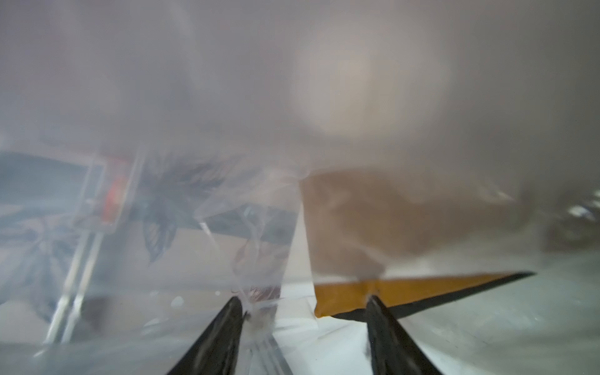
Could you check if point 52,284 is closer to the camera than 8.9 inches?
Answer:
No
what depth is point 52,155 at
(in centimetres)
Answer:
38.5 centimetres
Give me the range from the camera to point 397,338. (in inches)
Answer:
2.8 inches
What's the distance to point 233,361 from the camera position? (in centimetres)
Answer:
8.7 centimetres
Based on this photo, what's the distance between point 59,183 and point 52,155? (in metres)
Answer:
0.048 metres
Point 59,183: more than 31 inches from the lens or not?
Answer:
No
